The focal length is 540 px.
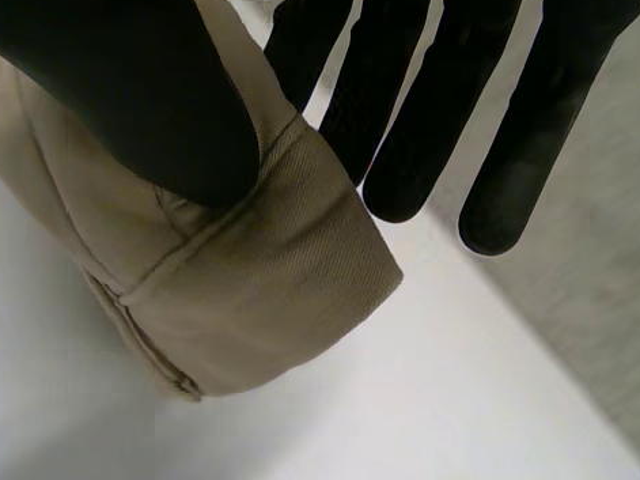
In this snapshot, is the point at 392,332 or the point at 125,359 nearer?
the point at 125,359

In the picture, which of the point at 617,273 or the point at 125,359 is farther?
the point at 617,273

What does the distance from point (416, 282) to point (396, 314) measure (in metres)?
0.09

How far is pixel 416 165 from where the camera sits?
138 mm

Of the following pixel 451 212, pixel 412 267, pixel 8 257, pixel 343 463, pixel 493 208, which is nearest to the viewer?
pixel 493 208

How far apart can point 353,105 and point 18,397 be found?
19.7cm

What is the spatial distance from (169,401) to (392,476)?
0.534ft

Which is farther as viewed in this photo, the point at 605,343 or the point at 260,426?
the point at 605,343

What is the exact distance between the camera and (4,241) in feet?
0.90

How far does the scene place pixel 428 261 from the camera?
0.63 metres

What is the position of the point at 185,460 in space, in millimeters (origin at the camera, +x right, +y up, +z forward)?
(-66, -109, 264)

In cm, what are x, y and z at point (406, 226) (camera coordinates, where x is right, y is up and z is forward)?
(10.9, 1.7, 66.9)

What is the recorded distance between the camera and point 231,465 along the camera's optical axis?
280 mm

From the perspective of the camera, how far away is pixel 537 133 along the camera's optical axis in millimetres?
121

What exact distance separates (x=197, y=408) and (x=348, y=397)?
0.409ft

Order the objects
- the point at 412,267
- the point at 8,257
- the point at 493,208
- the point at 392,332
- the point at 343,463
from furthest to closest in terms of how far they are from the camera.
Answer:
the point at 412,267 → the point at 392,332 → the point at 343,463 → the point at 8,257 → the point at 493,208

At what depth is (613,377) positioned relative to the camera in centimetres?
68.0

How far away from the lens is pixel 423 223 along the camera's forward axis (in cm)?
70.8

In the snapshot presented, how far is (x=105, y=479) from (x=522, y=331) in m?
0.58

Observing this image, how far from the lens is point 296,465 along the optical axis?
12.09 inches

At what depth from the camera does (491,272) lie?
2.426ft

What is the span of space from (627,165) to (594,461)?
0.34 m

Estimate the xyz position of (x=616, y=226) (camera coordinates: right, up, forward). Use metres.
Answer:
(0.364, 0.017, 0.651)
